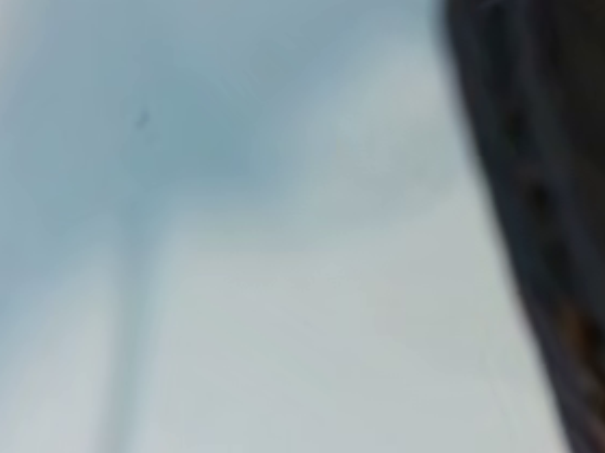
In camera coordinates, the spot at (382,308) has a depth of 26.1 centimeters.
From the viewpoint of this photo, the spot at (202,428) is 27.4 centimeters away.
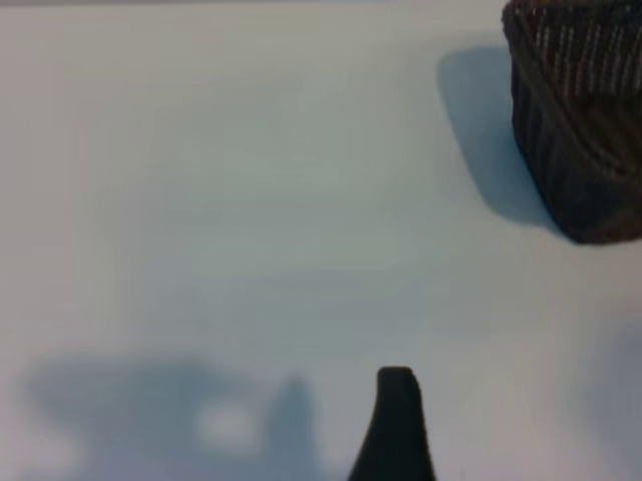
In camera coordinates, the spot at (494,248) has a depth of 36.3 centimeters.
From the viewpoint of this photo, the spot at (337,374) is 30.7 centimeters away.
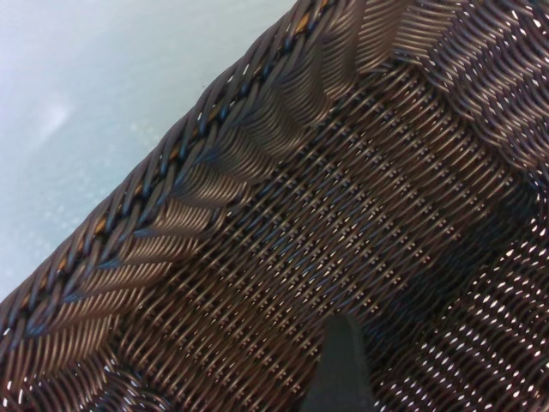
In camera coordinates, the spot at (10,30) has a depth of 24.3 centimeters.
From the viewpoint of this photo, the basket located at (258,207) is 25.8 centimeters away.
